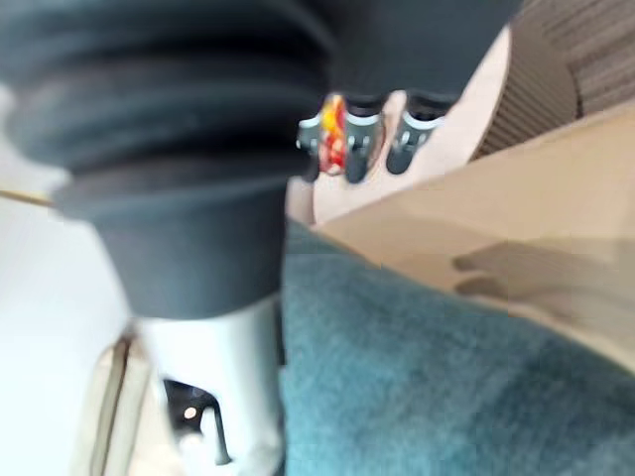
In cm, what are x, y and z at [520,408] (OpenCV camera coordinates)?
(7.8, 5.8, 10.9)

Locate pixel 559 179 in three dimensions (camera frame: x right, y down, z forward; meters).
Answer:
(0.124, -0.035, 0.147)

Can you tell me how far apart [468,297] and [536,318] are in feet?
0.097

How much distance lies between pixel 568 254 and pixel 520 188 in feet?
0.142

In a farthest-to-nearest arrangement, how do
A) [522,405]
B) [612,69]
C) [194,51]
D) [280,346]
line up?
[612,69], [522,405], [280,346], [194,51]

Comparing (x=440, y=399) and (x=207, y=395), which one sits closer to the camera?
(x=207, y=395)

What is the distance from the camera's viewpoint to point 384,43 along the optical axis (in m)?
0.064

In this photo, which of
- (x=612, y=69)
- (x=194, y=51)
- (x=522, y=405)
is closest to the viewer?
(x=194, y=51)

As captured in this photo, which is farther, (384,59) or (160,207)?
(384,59)

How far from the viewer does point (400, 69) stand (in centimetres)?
7.3

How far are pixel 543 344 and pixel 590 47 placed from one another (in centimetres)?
72.7

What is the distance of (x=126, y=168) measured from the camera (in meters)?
0.047

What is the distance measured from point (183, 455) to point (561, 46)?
87.6 centimetres

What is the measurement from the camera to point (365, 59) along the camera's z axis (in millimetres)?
66

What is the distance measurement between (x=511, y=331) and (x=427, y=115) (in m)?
0.096

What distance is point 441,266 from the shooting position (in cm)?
18.2

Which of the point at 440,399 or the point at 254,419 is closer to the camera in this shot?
the point at 254,419

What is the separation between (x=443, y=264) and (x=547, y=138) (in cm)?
8.6

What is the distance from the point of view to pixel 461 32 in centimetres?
6.5

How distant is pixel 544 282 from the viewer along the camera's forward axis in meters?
0.137

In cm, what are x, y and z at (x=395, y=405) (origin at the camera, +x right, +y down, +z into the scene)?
(3.6, 6.5, 12.4)

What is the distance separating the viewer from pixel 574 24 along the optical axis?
565mm

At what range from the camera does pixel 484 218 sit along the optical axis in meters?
0.168
